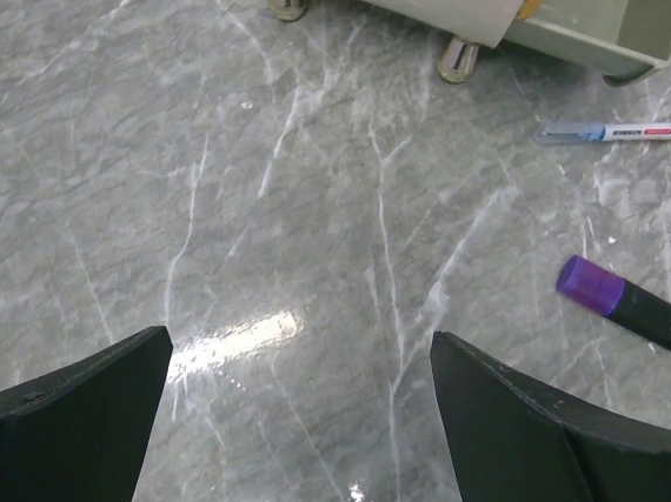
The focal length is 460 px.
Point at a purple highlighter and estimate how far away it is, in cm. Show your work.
Position in the image: (605, 293)
Edges: (622, 326), (642, 289)
Size in the image = √((642 - 622)² + (326 - 289)²) = 42 px
True size ≈ 2.5 cm
Distance from the camera = focal length × true size / size in the image = 460 × 2.5 / 42 = 27.4 cm
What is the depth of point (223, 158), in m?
0.31
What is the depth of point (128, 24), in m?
0.32
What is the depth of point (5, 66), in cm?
31.9
